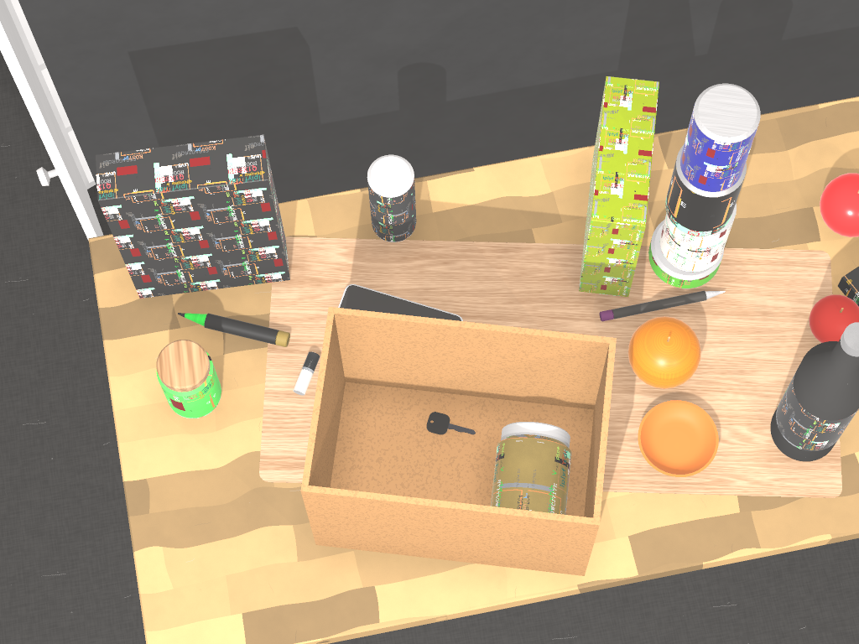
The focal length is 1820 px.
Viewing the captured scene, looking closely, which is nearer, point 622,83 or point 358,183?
point 622,83

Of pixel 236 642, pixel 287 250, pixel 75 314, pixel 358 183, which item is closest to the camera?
pixel 236 642

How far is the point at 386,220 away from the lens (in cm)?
210.4

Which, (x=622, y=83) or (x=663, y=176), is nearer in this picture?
(x=622, y=83)

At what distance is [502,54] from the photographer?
7.727 feet

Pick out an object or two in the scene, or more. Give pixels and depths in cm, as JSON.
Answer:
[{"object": "can", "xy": [392, 198], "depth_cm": 204.4}, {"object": "battery", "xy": [306, 373], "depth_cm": 209.1}]

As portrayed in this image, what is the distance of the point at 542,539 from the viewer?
1.89 metres

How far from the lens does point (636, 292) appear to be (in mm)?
2138

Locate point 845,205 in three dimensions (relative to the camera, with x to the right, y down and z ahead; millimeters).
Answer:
(479, -135, 2105)

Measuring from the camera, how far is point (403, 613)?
2004mm

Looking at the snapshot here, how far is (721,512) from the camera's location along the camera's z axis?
2.04 meters

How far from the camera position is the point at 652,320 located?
6.755ft

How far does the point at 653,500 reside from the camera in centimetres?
204.7

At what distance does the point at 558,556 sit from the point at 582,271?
0.34 metres

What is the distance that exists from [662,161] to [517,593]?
1.832 feet

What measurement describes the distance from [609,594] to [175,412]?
3.414ft

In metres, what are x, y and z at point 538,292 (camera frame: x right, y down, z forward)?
(0.127, -0.035, 2.139)

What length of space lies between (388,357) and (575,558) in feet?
0.98
